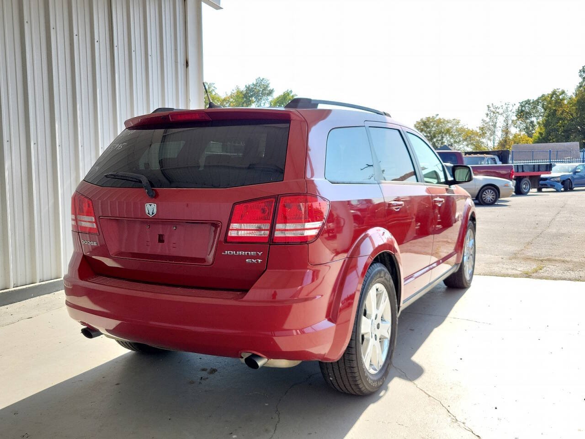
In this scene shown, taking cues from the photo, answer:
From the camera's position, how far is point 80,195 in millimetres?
3074

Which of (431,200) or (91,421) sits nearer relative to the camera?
(91,421)

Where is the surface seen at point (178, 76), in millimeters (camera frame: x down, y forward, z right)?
(-2160, 7699, -1732)

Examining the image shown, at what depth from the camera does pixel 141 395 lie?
3.17 metres

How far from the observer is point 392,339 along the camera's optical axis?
3.35m

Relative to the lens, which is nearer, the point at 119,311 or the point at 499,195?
the point at 119,311

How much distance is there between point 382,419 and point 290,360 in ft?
2.44

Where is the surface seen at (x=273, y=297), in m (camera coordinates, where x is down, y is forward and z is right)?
(0.37, 2.42, -0.09)

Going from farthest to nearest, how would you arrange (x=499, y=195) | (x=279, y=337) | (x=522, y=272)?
(x=499, y=195)
(x=522, y=272)
(x=279, y=337)

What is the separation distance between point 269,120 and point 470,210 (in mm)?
3564

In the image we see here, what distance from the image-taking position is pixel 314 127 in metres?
2.75

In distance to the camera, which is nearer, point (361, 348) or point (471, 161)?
point (361, 348)

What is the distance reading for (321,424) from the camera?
2795 millimetres

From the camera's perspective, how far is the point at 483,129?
77625 mm

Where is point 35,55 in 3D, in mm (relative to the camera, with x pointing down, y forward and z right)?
(-1703, 5277, -2661)

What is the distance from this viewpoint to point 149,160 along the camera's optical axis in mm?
2896

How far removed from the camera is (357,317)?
283cm

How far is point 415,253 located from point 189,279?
1895 mm

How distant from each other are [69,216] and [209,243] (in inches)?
150

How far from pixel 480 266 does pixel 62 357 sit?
543 centimetres

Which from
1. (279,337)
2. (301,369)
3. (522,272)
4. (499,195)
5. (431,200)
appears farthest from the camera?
(499,195)

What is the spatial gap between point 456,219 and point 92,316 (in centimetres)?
356

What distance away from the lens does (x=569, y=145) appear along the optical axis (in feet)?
139
